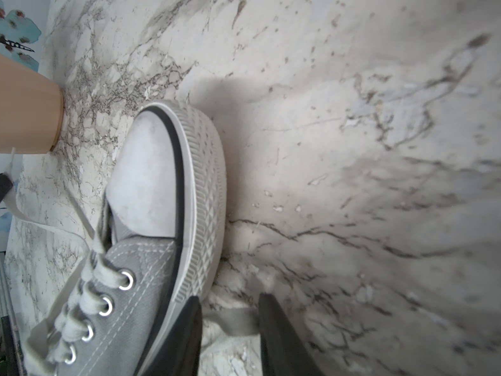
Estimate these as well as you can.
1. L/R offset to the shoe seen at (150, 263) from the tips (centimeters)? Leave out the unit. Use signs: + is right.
-3.3
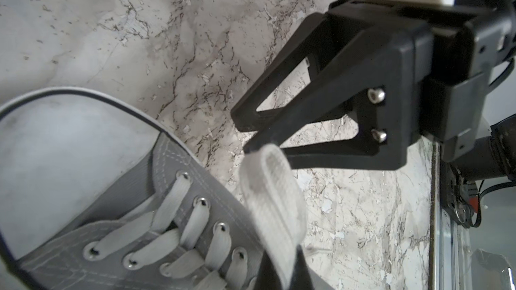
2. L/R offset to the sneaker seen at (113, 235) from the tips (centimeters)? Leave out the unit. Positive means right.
-7.3
